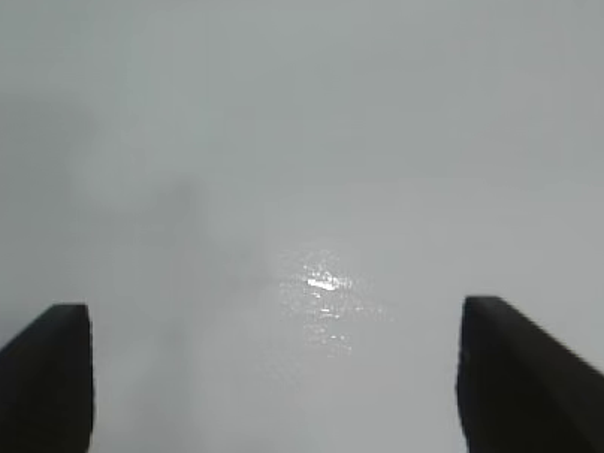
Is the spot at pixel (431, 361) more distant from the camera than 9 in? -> Yes
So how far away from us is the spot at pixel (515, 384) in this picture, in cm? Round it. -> Approximately 10 cm
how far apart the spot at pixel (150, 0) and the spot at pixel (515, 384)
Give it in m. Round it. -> Approximately 0.42 m
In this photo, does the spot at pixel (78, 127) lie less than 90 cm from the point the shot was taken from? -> Yes
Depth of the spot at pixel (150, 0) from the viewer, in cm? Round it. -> Approximately 46 cm
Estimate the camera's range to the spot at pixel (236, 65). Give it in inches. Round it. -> Approximately 17 in
